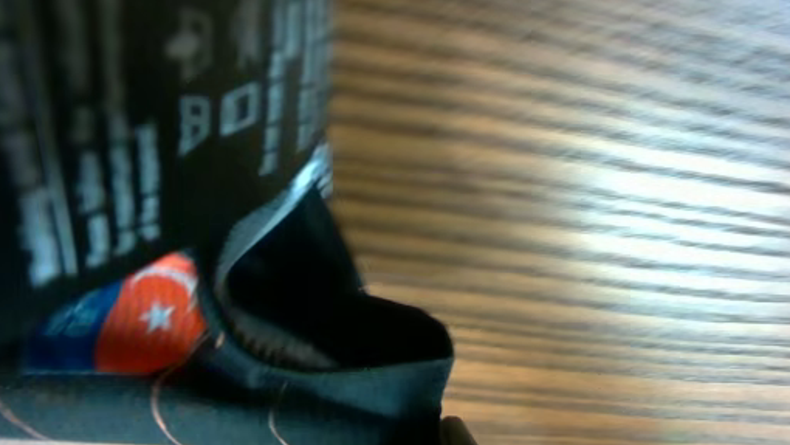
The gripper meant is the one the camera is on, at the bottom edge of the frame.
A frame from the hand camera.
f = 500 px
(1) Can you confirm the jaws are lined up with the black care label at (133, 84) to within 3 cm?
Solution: nope
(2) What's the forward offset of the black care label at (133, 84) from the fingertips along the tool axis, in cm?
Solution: 1.3
